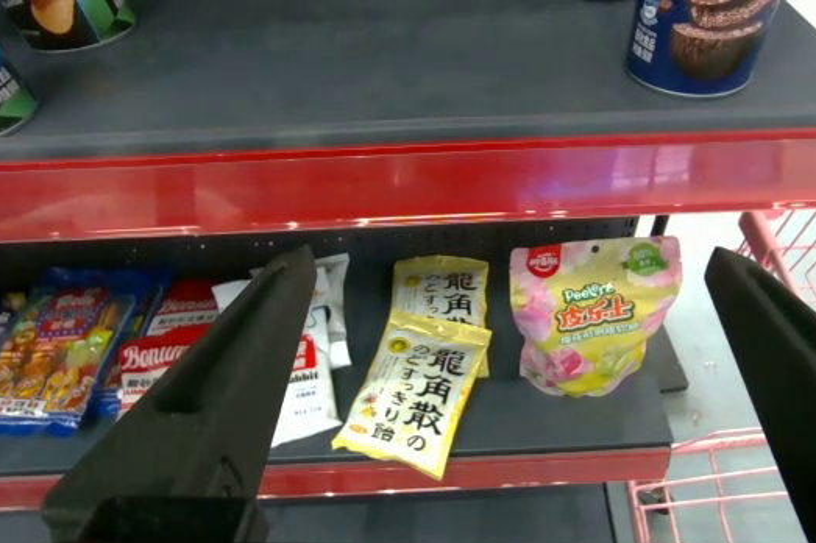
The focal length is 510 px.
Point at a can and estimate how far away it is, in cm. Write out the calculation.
Pixel: (698, 38)
Edge pixels: (631, 48), (760, 48)
Size in pixels = 760 - 631 = 129 px
Actual size ≈ 6.0 cm
Depth = focal length × actual size / size in pixels = 510 × 6.0 / 129 = 23.7 cm
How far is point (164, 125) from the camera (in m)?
0.247
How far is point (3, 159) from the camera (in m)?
0.238
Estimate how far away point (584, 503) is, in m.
0.925
